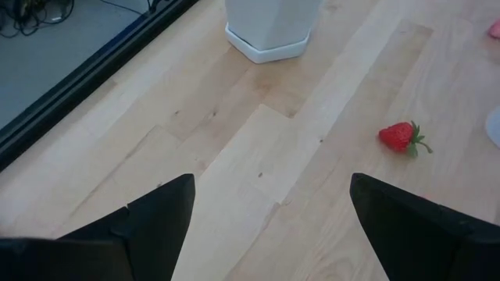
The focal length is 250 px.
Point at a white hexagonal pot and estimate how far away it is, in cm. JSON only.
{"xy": [269, 27], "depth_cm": 30.7}
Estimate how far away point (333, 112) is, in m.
0.326
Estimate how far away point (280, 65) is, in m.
0.363
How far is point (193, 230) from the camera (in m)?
0.269
